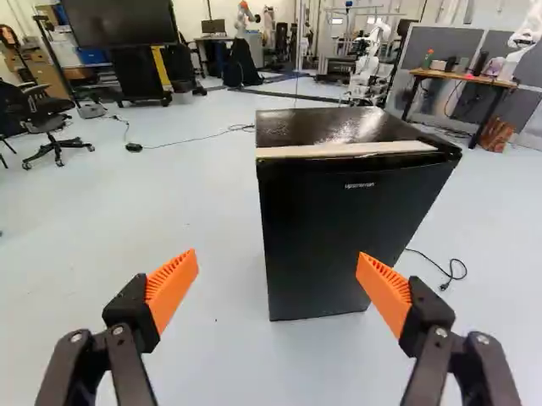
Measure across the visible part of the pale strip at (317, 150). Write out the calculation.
Actual size ≈ 42.2 cm
Edge pixels: (256, 154), (428, 145)
Apparent size = √((428 − 256)² + (154 − 145)²) = 172 px
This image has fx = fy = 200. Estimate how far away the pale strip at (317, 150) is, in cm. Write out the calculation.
Distance = focal length × actual size / apparent size = 200 × 42.2 / 172 = 49.1 cm
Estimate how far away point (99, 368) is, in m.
0.102
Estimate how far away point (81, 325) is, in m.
0.867
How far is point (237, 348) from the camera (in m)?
0.823
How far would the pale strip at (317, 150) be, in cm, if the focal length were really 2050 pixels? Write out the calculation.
Distance = focal length × actual size / apparent size = 2050 × 42.2 / 172 = 503.0 cm
